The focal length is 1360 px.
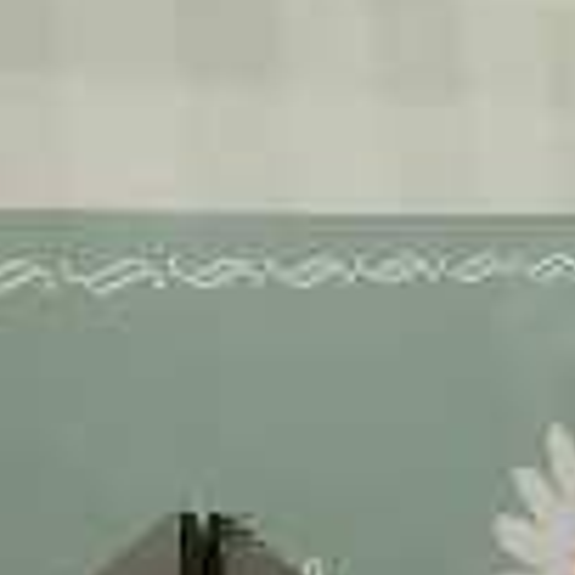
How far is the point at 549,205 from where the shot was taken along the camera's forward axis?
49.5 centimetres

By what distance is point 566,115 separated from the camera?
1.665ft

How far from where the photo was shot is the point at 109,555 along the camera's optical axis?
1.225 ft

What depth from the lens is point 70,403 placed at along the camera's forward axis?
0.374 m

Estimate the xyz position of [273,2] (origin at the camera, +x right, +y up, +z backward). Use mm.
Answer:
(-5, 91, -437)

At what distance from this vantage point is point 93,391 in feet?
1.243

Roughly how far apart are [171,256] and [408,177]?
0.098 metres

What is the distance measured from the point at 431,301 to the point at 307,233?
53mm

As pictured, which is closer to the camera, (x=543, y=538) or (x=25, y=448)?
(x=25, y=448)

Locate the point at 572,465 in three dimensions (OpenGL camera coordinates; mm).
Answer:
(100, -63, -481)

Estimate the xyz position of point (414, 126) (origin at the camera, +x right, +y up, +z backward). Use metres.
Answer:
(0.043, 0.054, -0.464)

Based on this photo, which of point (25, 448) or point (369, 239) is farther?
point (369, 239)

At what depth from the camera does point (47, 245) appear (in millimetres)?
378

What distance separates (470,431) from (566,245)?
8.5 centimetres

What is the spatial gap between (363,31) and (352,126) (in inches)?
1.35

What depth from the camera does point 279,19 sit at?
1.433ft

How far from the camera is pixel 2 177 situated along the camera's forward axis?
14.68 inches

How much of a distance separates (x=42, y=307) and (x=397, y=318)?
4.99 inches

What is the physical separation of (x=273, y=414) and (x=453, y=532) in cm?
7.9

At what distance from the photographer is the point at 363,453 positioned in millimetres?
429
